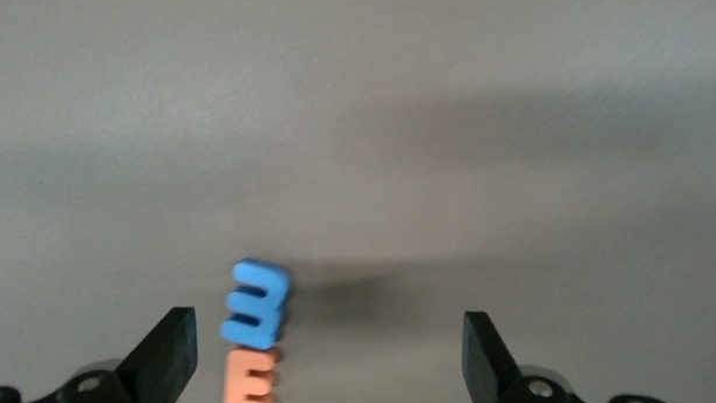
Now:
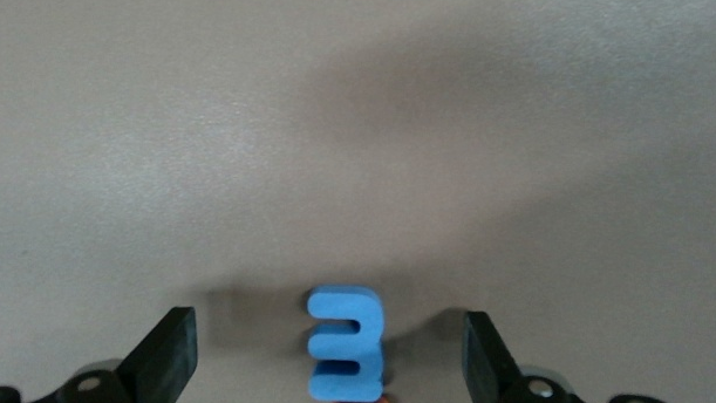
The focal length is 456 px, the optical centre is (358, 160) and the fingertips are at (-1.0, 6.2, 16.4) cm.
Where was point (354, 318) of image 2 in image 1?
[264, 287]
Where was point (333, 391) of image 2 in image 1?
[237, 336]
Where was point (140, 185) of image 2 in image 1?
[136, 153]
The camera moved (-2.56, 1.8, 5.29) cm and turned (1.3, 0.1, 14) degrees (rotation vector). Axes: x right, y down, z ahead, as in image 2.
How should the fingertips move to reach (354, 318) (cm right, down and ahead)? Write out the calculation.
Same point in image 1: (264, 287)
Lens distortion: small
Without the rotation = (264, 287) rotated by (-1.3, -0.1, -14) degrees = (298, 317)
Shift in x = 298 - 354 = -56 px
Pixels from centre = 298 - 358 = -60 px
Depth = (focal length · move right - pixels from centre · move ahead) / shift = (456 · (-2.56) - (-60) · 5.29) / (-56) = (-1167.36 - (-317.4)) / (-56) = -849.96 / (-56) = 15.2 cm
Right of the camera = (x - centre x) · depth / focal length = (354 - 358) · 15.2 / 456 = -0.1 cm
Down from the camera = (y - centre y) · depth / focal length = (318 - 160) · 15.2 / 456 = 5.3 cm
Offset = (right, down, depth) - fingertips = (-0.1, 5.3, 15.2) - (-1.0, 6.2, 16.4) = (0.9, -0.9, -1.2) cm
Would closing now pinch that exact spot? maybe
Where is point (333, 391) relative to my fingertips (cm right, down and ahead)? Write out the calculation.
Same point in image 1: (237, 336)
Lens distortion: small
Without the rotation = (237, 336) rotated by (-1.3, -0.1, -14) degrees = (283, 372)
Shift in x = 283 - 333 = -50 px
Pixels from centre = 283 - 358 = -75 px
Depth = (focal length · move right - pixels from centre · move ahead) / shift = (456 · (-2.56) - (-75) · 5.29) / (-50) = (-1167.36 - (-396.75)) / (-50) = -770.61 / (-50) = 15.4 cm
Right of the camera = (x - centre x) · depth / focal length = (333 - 358) · 15.4 / 456 = -0.8 cm
Down from the camera = (y - centre y) · depth / focal length = (391 - 160) · 15.4 / 456 = 7.8 cm
Offset = (right, down, depth) - fingertips = (-0.8, 7.8, 15.4) - (-1.0, 6.2, 16.4) = (0.2, 1.6, -1.0) cm
Would closing now pinch that exact spot? maybe
